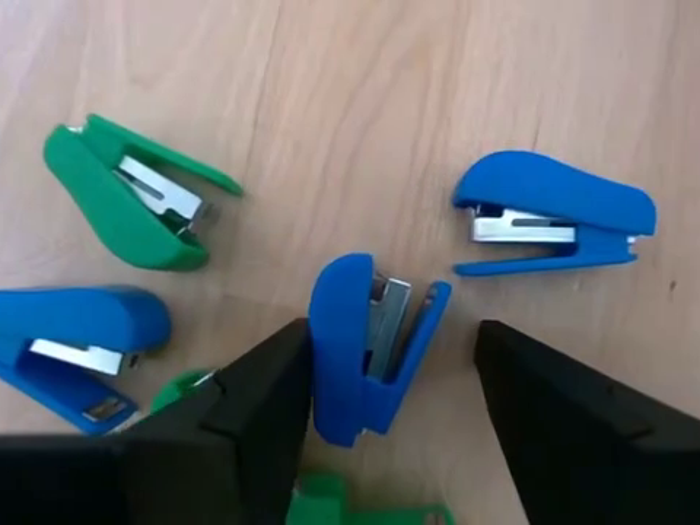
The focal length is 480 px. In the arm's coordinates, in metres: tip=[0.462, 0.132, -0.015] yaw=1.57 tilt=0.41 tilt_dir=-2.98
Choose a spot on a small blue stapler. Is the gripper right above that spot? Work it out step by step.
Small blue stapler: at (365, 365)
Where the gripper would land: (404, 343)
Gap right in the image ≈ -0.009 m
Gap up in the image ≈ -0.004 m
Image right, in the arm's axes = (cos(yaw), sin(yaw)) = (cos(1.57), sin(1.57)) = (0.001, 1.000)
Image up, in the arm's axes = (-sin(yaw), cos(yaw)) = (-1.000, 0.001)
Move = gap right × image right + gap up × image up = -0.009 × (0.001, 1.000) + (-0.004) × (-1.000, 0.001) = (0.004, -0.009) m
New position = tip + move = (0.462, 0.132) + (0.004, -0.009) = (0.466, 0.123) m
Distance to move = √(0.004² + (-0.009)²) = 0.010 m
Lined up (within 0.02 m)? 0.010 < 0.02, so yes
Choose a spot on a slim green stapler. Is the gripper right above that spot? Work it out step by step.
Slim green stapler: at (142, 210)
Where the gripper would land: (404, 343)
Gap right in the image ≈ -0.056 m
Gap up in the image ≈ 0.028 m
Image right, in the arm's axes = (cos(yaw), sin(yaw)) = (cos(1.57), sin(1.57)) = (0.001, 1.000)
Image up, in the arm's axes = (-sin(yaw), cos(yaw)) = (-1.000, 0.001)
Move = gap right × image right + gap up × image up = -0.056 × (0.001, 1.000) + 0.028 × (-1.000, 0.001) = (-0.028, -0.056) m
New position = tip + move = (0.462, 0.132) + (-0.028, -0.056) = (0.434, 0.076) m
Distance to move = √((-0.028)² + (-0.056)²) = 0.063 m
Lined up (within 0.02 m)? 0.063 ≥ 0.02, so no
